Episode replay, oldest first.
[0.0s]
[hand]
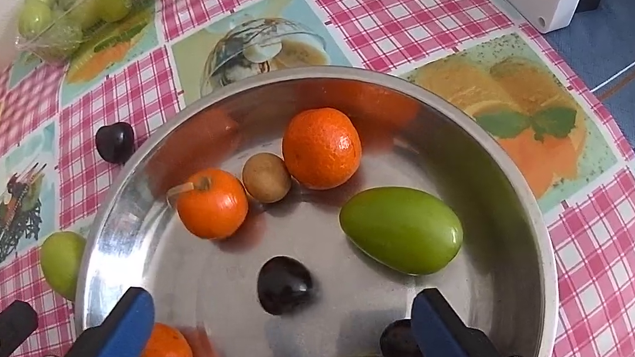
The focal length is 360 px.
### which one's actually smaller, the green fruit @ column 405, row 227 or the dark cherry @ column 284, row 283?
dark cherry

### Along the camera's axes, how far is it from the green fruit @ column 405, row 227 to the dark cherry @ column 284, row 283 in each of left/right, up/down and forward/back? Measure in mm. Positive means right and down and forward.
[-50, +26, +16]

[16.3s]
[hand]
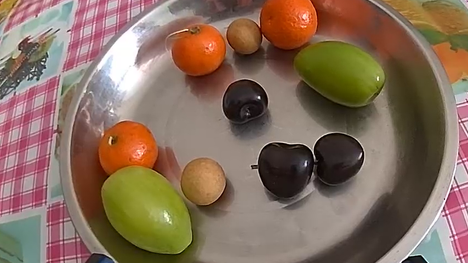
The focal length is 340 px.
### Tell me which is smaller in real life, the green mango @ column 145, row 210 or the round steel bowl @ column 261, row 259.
green mango

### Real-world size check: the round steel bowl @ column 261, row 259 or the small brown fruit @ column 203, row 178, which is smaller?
small brown fruit

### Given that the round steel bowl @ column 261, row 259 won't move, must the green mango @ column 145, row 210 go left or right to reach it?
right

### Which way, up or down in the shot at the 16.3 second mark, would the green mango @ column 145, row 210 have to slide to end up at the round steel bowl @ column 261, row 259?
down

